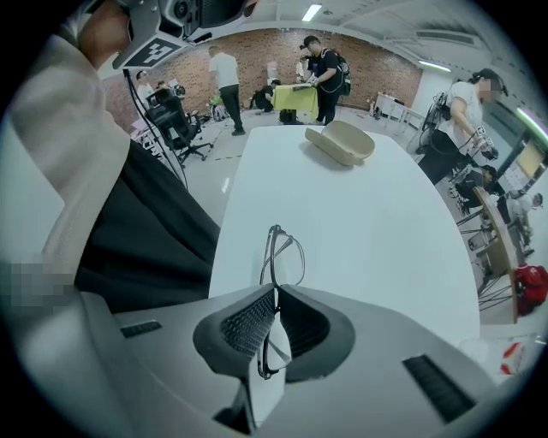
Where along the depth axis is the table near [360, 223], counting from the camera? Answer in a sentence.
Relative to the camera, the table near [360, 223] sits at a depth of 20.7cm.
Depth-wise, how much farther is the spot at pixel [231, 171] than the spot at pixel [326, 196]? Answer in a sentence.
The spot at pixel [231, 171] is farther from the camera than the spot at pixel [326, 196] by 130.9cm.
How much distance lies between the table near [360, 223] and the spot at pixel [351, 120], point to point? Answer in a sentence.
Taking depth into account, the table near [360, 223] and the spot at pixel [351, 120] are 382.2cm apart.
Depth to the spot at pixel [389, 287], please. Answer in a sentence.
The distance between the lens and the spot at pixel [389, 287] is 14.8cm.
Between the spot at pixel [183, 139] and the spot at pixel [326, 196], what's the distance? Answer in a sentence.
As the crow flies, the spot at pixel [183, 139] to the spot at pixel [326, 196] is 207.7cm.
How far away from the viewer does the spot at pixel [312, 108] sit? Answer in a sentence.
In camera coordinates, the spot at pixel [312, 108] has a depth of 163.9cm.
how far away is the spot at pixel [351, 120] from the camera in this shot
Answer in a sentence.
Looking through the camera, the spot at pixel [351, 120] is about 247.5cm away.
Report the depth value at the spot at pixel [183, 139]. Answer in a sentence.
The camera sees the spot at pixel [183, 139] at a depth of 135.1cm.
